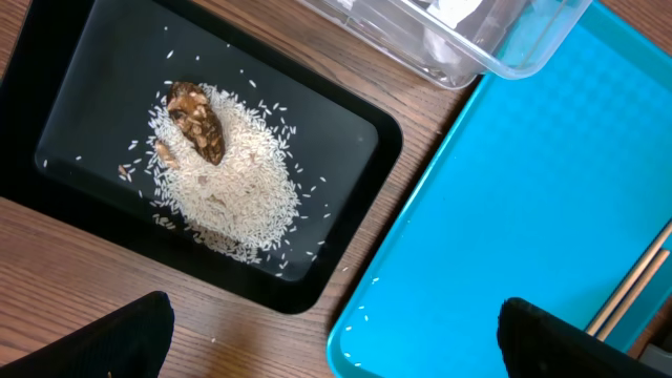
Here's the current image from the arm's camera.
What's the lateral misalignment of the black tray at (89, 69) relative to the jaws (centimetres)? A rough figure will do. Format: JSON Use signs: + is right.
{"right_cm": -19}
What's the lateral misalignment of the small brown food scrap at (190, 110) relative to the jaws (centimetres)? A rough figure will do. Format: JSON Use signs: + is right.
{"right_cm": -11}
As the gripper's camera sees it, which way, up or down, to aim at the black tray at (89, 69)? Format: JSON
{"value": "up"}
Is the small brown food scrap at (190, 110) beyond where the jaws end up after a 9 centimeters advance along their pointing direction? Format: JSON
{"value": true}
